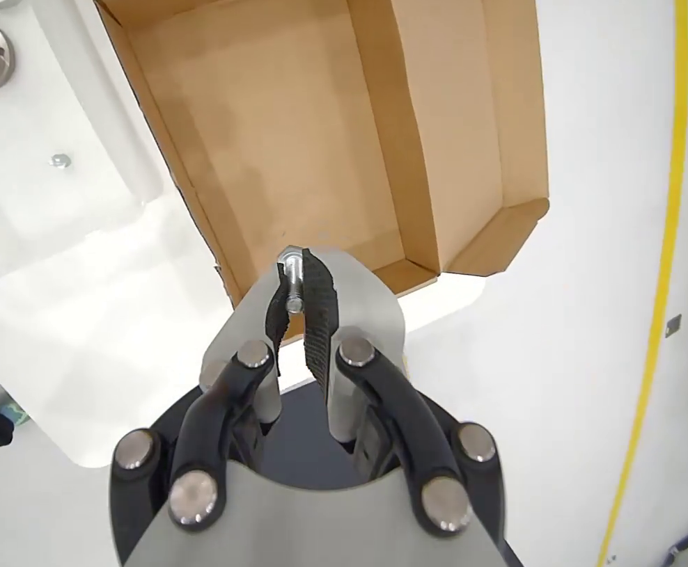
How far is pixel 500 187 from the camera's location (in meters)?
0.471

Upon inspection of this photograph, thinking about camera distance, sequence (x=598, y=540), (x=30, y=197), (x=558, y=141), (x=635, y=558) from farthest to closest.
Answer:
(x=635, y=558)
(x=598, y=540)
(x=558, y=141)
(x=30, y=197)

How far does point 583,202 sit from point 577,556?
10.513ft

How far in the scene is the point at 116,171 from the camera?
0.975ft

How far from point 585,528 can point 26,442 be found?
364.8 cm

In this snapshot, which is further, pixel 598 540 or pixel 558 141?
pixel 598 540

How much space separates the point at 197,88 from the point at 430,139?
223mm

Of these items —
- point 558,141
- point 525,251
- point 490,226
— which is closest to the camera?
point 490,226

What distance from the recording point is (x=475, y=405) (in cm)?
167.7

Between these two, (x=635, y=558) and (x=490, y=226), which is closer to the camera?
(x=490, y=226)

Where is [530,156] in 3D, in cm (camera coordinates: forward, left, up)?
(46.2, -25.4, 17.5)

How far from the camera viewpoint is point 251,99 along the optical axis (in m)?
0.310

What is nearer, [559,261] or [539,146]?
[539,146]

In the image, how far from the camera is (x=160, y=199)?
317mm

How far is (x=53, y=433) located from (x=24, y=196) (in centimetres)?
28.2

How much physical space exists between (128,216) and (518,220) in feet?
1.533

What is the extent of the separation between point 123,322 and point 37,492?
1442 mm

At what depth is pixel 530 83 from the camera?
42.2 centimetres

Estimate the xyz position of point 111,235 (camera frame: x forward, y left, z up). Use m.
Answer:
(0.317, 0.236, 0.047)

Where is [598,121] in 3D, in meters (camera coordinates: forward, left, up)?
(1.257, -0.967, 0.616)

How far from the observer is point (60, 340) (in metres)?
0.339

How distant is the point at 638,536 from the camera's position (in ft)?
10.165

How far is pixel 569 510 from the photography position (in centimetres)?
240.1
